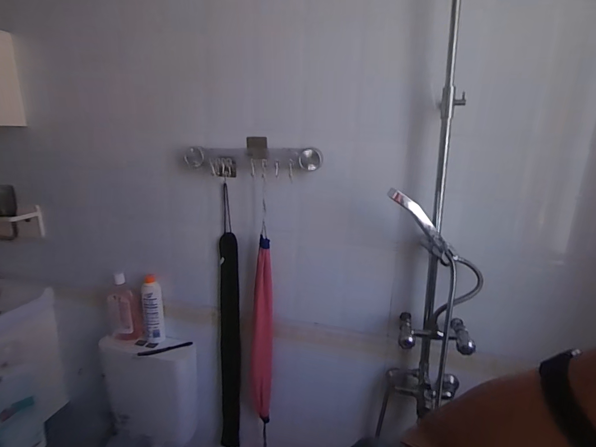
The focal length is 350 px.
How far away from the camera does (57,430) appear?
1.294m

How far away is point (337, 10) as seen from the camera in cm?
88.6

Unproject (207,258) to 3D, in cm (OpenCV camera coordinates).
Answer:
(-30.4, 11.8, 117.1)

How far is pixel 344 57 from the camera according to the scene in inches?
35.82

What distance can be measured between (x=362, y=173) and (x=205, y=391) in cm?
95.8

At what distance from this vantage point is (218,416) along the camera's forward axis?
4.183ft

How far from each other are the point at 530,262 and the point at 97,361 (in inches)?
58.11

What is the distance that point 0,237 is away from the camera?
1.342 metres

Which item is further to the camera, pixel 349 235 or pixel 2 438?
pixel 2 438

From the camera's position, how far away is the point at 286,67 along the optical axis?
3.186ft

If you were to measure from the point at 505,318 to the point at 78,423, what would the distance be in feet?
5.005

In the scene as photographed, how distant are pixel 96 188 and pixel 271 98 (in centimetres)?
84.3

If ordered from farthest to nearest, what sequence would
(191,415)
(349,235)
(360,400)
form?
1. (191,415)
2. (360,400)
3. (349,235)

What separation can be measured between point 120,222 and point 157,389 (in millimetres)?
672

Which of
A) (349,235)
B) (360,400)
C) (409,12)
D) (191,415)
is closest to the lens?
(409,12)

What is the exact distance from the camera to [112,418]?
4.477 feet

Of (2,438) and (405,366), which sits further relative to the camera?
(2,438)

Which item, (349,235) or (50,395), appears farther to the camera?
(50,395)

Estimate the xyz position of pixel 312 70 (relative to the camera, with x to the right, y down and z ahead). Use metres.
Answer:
(0.039, -0.415, 0.945)

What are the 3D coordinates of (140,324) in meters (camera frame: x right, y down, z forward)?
(-0.555, 0.357, 1.230)

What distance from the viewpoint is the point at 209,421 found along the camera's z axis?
1.281m

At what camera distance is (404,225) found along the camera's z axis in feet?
3.138

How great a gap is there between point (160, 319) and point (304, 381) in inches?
21.24
